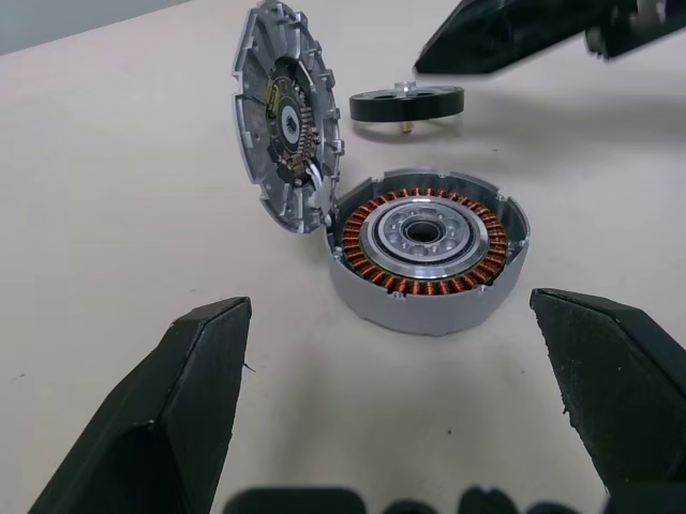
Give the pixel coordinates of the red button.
Red button not visible.
Say the depth of the spoked rotor. [centimeters]
25.8 cm.
Not the pixel distance, the real one: how far is the spot at x=506, y=396 from the spot at x=591, y=388, in centimeters?
6.9 cm.
